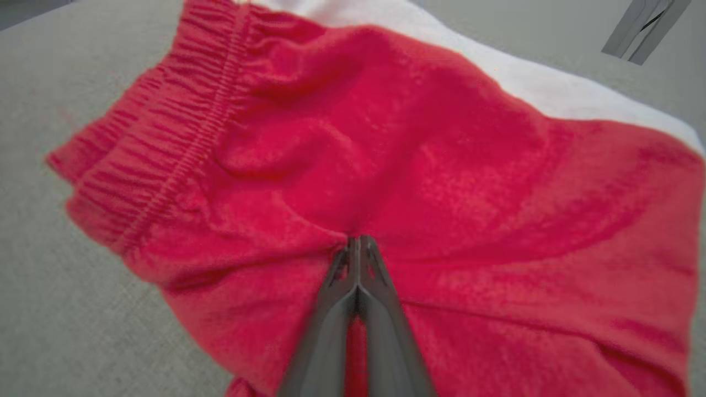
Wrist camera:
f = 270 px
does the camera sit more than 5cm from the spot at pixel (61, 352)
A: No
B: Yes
B

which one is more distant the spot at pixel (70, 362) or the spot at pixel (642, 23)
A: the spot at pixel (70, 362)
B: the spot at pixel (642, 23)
B

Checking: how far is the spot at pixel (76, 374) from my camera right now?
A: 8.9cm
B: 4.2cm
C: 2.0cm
A

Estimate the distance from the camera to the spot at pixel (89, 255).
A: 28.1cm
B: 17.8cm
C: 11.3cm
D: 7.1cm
C

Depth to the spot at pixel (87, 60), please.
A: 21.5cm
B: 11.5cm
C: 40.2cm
A

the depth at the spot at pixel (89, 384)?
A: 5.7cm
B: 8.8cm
B

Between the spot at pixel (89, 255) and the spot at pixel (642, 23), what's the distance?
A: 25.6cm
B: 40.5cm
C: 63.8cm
C

